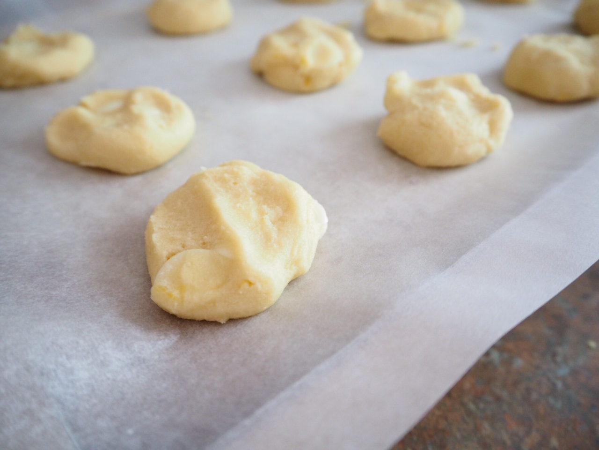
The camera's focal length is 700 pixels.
Tell me if the pale yellow dough near (230, 242) would slide into a 2 cm opening without touching the sides. True or false? False
In this picture, how far from the camera is the pale yellow dough near (230, 242)? About 18.1 cm
